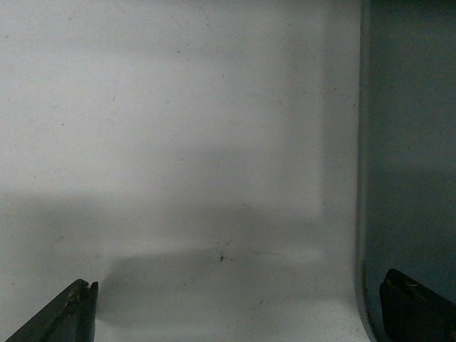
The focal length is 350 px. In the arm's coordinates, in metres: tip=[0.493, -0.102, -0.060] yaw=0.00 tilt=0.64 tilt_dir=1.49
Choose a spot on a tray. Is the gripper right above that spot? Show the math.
Tray: pixel (178, 165)
Where the gripper would land: (232, 282)
Error right in the picture ≈ -0.016 m
Error up in the picture ≈ 0.037 m
Picture right, in the arm's axes = (cos(yaw), sin(yaw)) = (cos(0.00), sin(0.00)) = (1.000, 0.000)
Picture up, in the arm's axes = (-sin(yaw), cos(yaw)) = (0.000, 1.000)
Move = error right · picture right + error up · picture up = -0.016 · (1.000, 0.000) + 0.037 · (0.000, 1.000) = (-0.016, 0.037) m
Goal = tip + move = (0.493, -0.102) + (-0.016, 0.037) = (0.477, -0.065) m
Distance to move = √((-0.016)² + 0.037²) = 0.040 m
Lined up (within 0.02 m)? 0.040 ≥ 0.02, so no
